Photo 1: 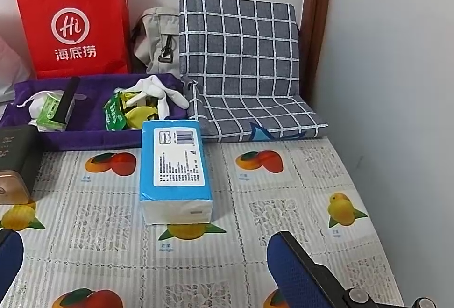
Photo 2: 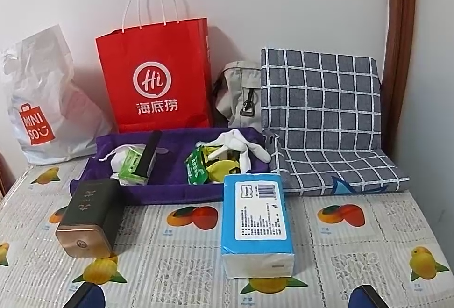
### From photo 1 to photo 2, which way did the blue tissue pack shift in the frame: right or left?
Right

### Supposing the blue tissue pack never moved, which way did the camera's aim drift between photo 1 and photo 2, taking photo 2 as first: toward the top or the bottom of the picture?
The bottom

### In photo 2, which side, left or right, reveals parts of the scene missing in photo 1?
Left

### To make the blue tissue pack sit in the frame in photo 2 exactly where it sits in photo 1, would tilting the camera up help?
No

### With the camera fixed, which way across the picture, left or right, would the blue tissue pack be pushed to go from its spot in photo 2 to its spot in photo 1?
Left

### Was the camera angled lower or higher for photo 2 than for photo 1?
Higher

